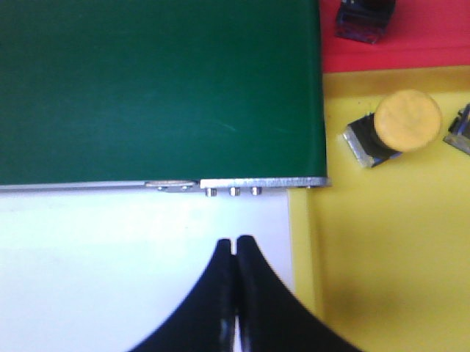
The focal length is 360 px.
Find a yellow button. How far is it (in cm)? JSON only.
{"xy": [407, 116], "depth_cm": 21.5}
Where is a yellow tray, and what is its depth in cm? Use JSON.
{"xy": [380, 238], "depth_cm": 28.2}
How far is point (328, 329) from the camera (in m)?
0.07
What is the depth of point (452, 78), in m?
0.28
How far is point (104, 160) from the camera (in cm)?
22.7
